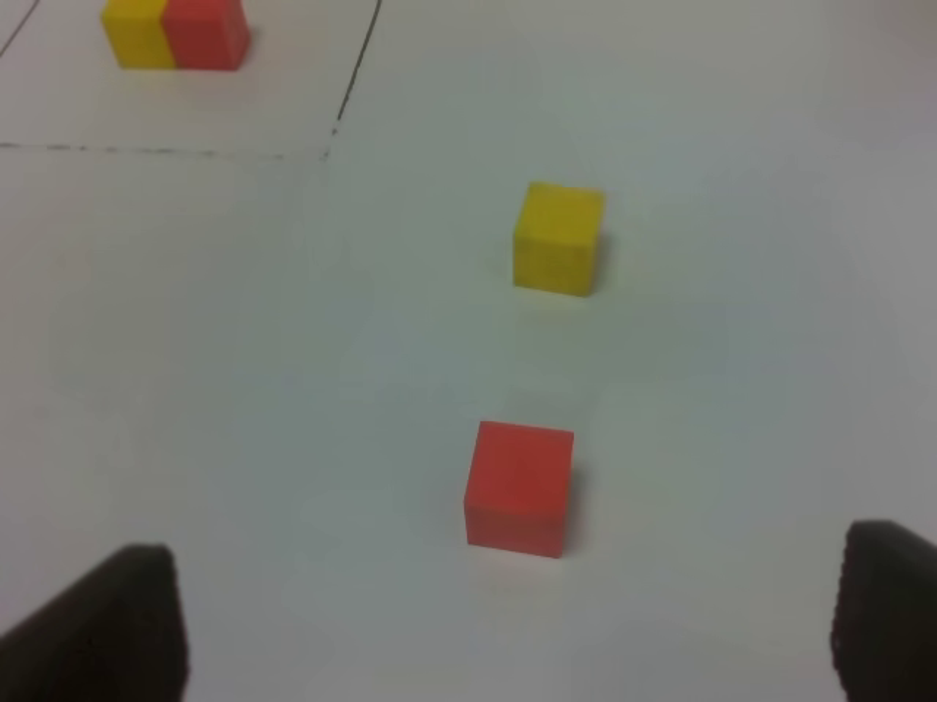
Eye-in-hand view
To reach the red cube, the hand has to go right.
Ignoring sideways offset, the red cube is ahead of the fingertips along the approach axis by 8.3 inches.
